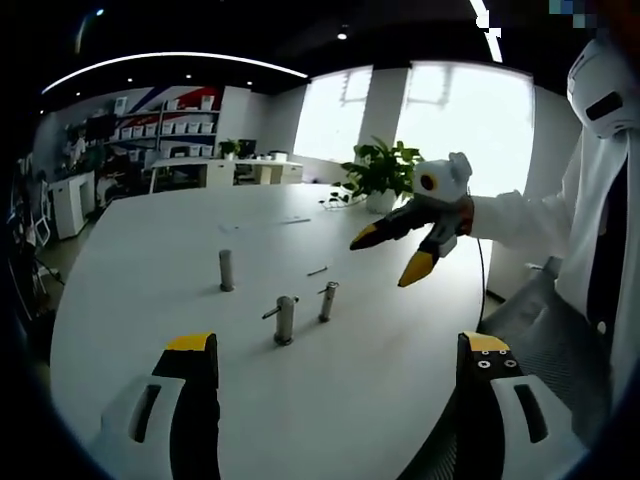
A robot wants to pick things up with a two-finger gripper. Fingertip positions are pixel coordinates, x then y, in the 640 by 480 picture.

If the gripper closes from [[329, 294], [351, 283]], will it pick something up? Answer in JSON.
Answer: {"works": false, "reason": "finger_hits_object"}

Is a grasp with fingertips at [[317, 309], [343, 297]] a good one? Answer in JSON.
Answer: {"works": true}

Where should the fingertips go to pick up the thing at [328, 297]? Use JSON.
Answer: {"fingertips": [[318, 293], [339, 310]]}

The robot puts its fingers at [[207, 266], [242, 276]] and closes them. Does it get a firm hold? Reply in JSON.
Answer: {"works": true}

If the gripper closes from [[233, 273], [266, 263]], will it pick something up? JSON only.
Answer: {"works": false, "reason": "finger_hits_object"}

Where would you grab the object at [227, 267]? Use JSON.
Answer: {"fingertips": [[213, 270], [239, 268]]}

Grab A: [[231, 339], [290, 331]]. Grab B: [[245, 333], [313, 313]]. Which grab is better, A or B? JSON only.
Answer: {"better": "B", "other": "slips"}

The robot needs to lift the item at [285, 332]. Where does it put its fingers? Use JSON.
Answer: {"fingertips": [[257, 316], [309, 325]]}

